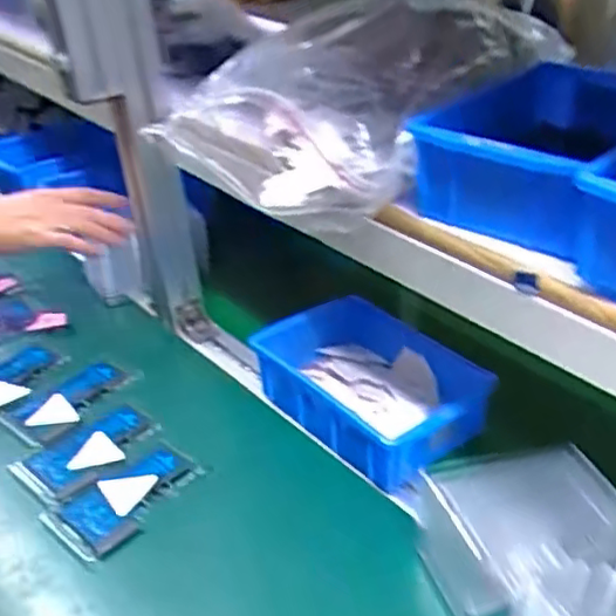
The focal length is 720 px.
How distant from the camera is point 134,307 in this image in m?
0.858

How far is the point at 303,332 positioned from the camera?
698mm

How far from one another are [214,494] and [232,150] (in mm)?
289

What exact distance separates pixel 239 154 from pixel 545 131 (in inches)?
9.96

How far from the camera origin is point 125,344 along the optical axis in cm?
81.4

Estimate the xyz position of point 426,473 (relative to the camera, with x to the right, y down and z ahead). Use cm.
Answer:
(8.5, 11.8, 50.3)

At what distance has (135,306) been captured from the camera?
857 millimetres

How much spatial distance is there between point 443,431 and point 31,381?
430mm

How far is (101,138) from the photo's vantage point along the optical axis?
1.044 metres

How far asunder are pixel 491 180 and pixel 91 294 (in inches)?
22.81

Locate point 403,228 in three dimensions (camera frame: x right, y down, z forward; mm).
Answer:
(67, -54, 506)

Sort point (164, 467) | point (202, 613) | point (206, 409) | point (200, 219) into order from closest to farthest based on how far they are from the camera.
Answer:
point (202, 613) < point (164, 467) < point (206, 409) < point (200, 219)

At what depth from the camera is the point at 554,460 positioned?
1.662 ft

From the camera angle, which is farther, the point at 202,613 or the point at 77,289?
the point at 77,289

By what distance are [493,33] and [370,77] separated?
0.096m

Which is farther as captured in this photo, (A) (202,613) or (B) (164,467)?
(B) (164,467)

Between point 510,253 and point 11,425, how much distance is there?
0.476 meters

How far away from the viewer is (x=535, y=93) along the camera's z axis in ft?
1.814

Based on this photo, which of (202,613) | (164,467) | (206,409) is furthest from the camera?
(206,409)

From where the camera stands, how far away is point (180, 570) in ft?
1.856

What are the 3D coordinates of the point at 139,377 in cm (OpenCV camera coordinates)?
(-16.9, 7.2, 74.8)

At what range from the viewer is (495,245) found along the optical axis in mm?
465

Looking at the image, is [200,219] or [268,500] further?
[200,219]
